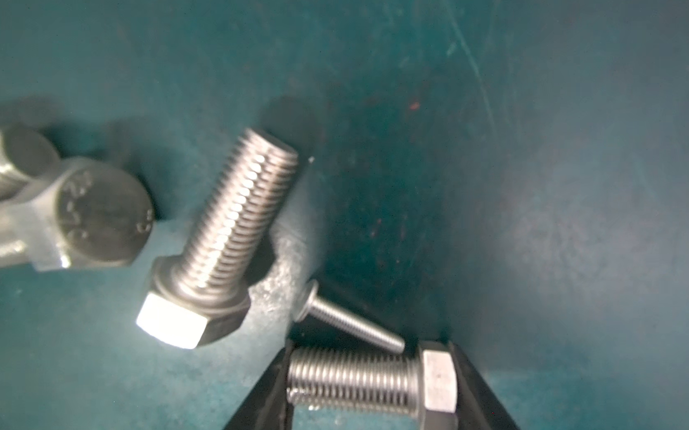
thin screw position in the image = [349, 322]
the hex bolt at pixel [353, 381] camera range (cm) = 9
